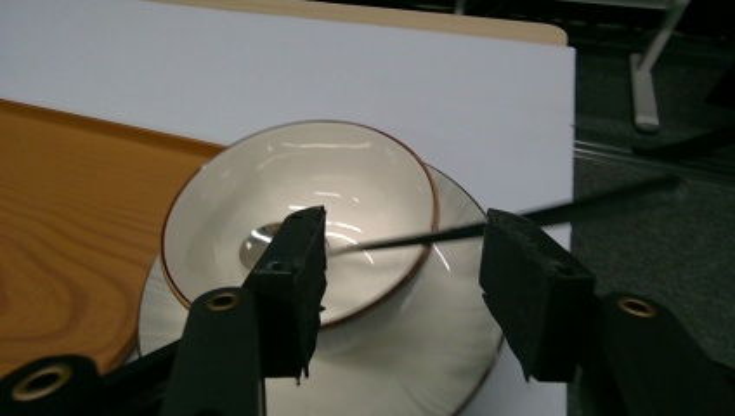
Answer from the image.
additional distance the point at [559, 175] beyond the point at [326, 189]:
2.4 inches.
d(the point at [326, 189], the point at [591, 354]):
6.1 inches.
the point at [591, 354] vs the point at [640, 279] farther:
The point at [640, 279].
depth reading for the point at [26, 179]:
11.1 inches.
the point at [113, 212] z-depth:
10.1 inches.
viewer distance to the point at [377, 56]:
14.9 inches.
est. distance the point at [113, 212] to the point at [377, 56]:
10.6 inches.
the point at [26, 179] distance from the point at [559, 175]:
15.4 inches.
